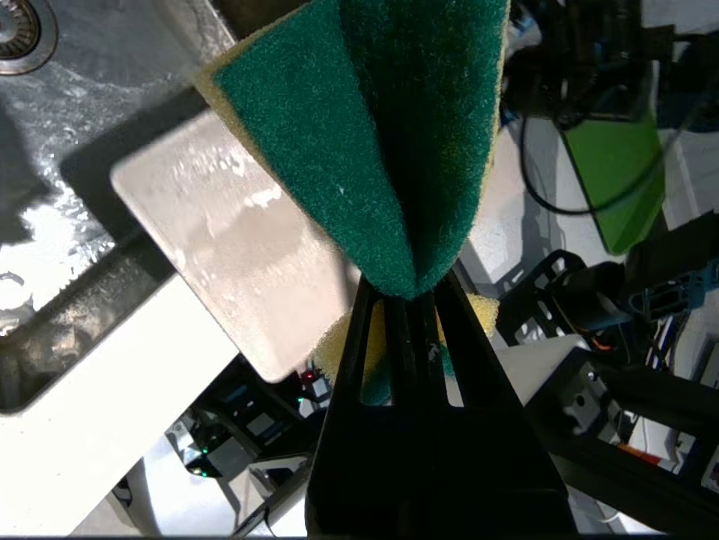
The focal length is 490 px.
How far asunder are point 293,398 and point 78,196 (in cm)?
75.2

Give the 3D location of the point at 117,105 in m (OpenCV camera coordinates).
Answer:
(-0.298, -0.202, 0.603)

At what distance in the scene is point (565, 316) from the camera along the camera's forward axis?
0.682 metres

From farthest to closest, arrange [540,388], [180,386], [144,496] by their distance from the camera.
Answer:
[144,496] > [180,386] > [540,388]

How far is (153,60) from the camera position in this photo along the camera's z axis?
2.054 feet

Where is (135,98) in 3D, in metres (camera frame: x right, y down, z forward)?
(-0.282, -0.215, 0.616)

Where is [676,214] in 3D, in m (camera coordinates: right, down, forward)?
(0.679, -0.120, 1.035)

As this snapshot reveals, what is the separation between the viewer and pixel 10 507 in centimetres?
36.8

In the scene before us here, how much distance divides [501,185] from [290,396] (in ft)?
2.426

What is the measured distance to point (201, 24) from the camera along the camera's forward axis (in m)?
0.657

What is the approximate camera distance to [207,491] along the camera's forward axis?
109.4 centimetres

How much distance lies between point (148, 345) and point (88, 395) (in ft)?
0.196

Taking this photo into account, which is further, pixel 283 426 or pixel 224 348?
pixel 283 426

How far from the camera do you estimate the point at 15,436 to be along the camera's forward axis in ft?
1.212

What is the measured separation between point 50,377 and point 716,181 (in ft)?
3.802

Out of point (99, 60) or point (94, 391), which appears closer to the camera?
point (94, 391)

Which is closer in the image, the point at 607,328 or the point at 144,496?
the point at 607,328

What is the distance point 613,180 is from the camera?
0.896 metres

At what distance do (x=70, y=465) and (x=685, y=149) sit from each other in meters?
1.138

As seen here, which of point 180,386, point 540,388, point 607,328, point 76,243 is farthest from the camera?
point 607,328

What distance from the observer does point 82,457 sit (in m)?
0.398

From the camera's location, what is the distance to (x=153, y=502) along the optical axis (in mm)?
1021

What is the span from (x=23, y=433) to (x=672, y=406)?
0.476m
